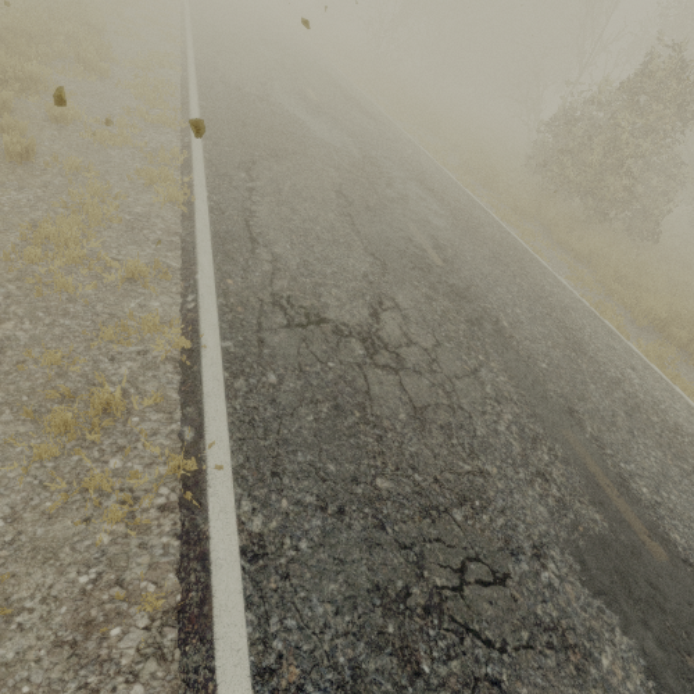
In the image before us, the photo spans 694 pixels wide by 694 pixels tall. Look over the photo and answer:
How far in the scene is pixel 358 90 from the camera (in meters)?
20.3

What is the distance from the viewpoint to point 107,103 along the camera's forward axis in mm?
8678

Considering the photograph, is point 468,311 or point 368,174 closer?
point 468,311

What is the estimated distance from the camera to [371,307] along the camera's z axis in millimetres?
5479

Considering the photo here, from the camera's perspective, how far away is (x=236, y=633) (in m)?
2.40

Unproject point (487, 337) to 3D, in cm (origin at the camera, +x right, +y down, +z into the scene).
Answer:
(189, -11, 580)

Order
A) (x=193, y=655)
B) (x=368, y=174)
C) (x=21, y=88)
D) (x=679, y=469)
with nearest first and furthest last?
(x=193, y=655), (x=679, y=469), (x=21, y=88), (x=368, y=174)

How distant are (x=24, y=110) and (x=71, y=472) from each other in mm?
6758

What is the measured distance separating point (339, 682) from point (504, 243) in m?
9.16

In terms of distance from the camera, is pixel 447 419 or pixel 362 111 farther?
pixel 362 111

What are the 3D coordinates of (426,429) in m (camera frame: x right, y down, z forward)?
(0.75, 0.77, 4.05)

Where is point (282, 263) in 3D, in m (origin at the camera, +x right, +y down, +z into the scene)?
(-0.78, -1.04, 5.70)

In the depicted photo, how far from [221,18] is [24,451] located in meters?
24.9

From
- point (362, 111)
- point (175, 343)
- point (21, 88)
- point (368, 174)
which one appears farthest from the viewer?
point (362, 111)

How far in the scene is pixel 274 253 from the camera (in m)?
5.84

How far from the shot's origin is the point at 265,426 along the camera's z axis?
3.58 meters

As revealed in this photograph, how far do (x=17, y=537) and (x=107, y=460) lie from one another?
655 mm

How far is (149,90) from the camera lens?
9.69 m

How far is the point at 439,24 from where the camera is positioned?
104 ft

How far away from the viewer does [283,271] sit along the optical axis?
5.55m

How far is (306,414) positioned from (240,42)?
19.5 metres
